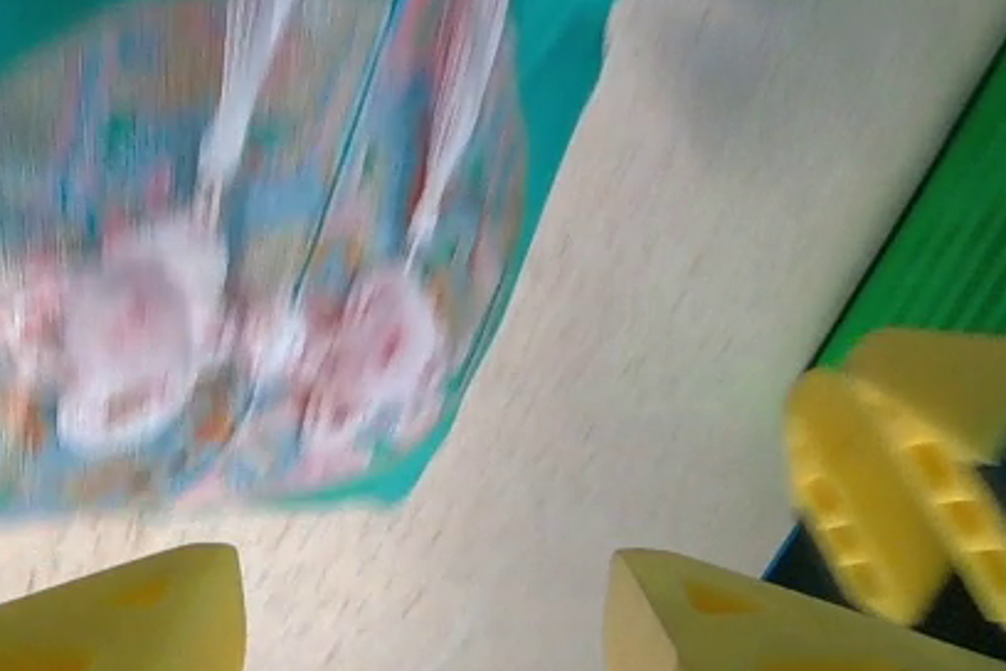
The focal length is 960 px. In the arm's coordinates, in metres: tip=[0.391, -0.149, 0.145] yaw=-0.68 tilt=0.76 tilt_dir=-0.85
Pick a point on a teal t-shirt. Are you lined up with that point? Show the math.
Teal t-shirt: pixel (112, 48)
Where the gripper would land if lowered straight down: (22, 220)
Offset right in the picture ≈ 0.021 m
Offset up in the picture ≈ 0.021 m
Picture right, in the arm's axes = (cos(yaw), sin(yaw)) = (cos(-0.68), sin(-0.68)) = (0.778, -0.629)
Picture up, in the arm's axes = (-sin(yaw), cos(yaw)) = (0.629, 0.778)
Move = offset right × picture right + offset up × picture up = 0.021 × (0.778, -0.629) + 0.021 × (0.629, 0.778) = (0.030, 0.003) m
New position = tip + move = (0.391, -0.149) + (0.030, 0.003) = (0.421, -0.146) m
Distance to move = √(0.030² + 0.003²) = 0.030 m
Lined up (within 0.02 m)? 0.030 ≥ 0.02, so no
